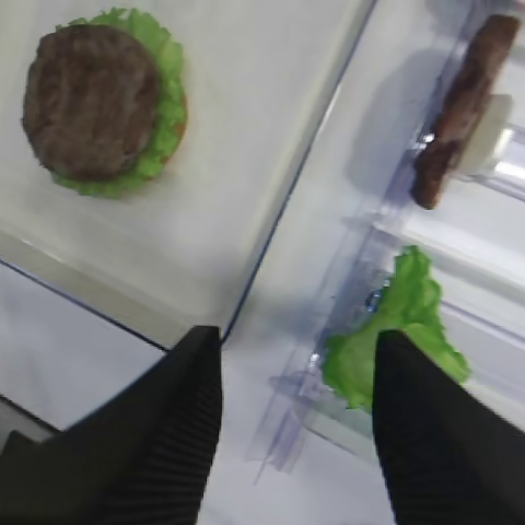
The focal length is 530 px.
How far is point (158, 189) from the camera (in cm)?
34.6
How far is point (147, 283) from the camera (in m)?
0.349
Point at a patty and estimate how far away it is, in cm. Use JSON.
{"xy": [94, 82], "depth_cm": 31.3}
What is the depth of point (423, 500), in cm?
8.4
